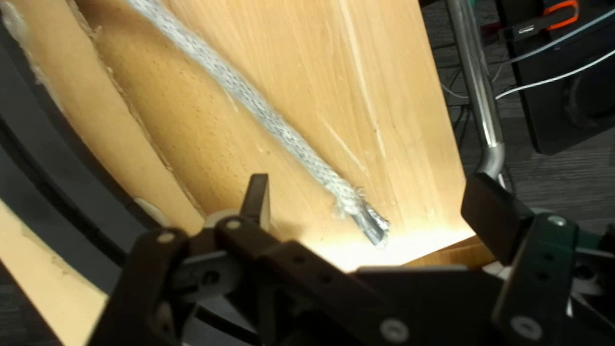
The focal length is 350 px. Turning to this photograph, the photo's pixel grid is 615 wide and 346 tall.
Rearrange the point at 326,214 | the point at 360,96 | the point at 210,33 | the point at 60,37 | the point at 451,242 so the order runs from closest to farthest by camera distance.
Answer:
the point at 60,37, the point at 210,33, the point at 360,96, the point at 326,214, the point at 451,242

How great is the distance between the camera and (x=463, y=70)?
369mm

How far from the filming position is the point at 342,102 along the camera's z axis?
331mm

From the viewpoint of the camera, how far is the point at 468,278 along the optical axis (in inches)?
3.69

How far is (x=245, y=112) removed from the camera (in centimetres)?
32.4

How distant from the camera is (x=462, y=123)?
132.8cm

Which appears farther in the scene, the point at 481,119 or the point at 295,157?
the point at 481,119

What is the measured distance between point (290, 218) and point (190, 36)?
0.19 m

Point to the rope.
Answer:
(274, 124)

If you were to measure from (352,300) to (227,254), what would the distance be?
0.148ft

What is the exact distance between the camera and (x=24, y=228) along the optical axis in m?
0.26

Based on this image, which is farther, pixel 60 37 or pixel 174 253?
pixel 60 37

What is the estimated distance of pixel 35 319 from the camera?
131.9 centimetres

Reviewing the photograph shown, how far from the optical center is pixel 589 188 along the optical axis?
1.44 m

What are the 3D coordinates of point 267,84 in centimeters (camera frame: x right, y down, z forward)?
(-3.9, -7.7, 32.0)

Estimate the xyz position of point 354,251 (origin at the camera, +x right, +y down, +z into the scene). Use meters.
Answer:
(0.046, 0.088, 0.373)

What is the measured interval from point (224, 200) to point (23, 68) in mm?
181

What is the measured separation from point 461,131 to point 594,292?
1334 millimetres
